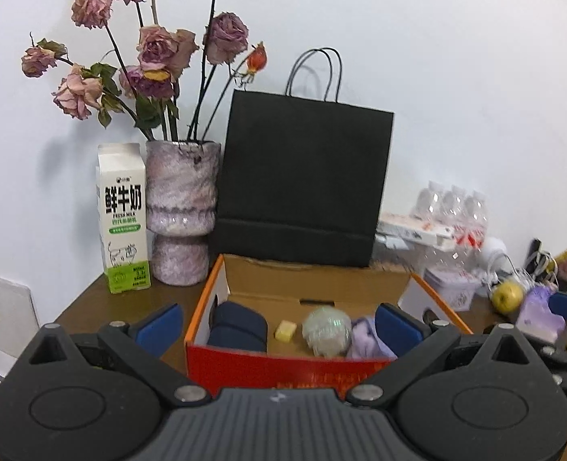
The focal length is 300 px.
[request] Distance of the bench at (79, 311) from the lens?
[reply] about 0.358 m
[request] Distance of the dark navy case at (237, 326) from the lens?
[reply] about 0.337 m
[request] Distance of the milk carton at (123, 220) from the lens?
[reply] about 0.410 m
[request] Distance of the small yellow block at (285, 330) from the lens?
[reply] about 0.393 m
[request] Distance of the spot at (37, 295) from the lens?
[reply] about 0.609 m
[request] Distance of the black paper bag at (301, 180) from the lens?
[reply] about 0.452 m
